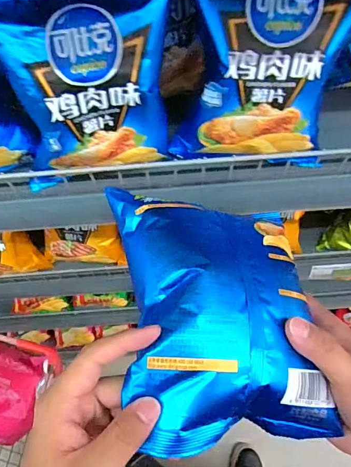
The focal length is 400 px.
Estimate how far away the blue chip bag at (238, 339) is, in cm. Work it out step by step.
Endpoints: (183, 203), (183, 458)
Real size: about 17.3 cm
Size in pixels = 458 - 203 = 255 px
Depth = focal length * real size / size in pixels = 400 * 17.3 / 255 = 27.1 cm
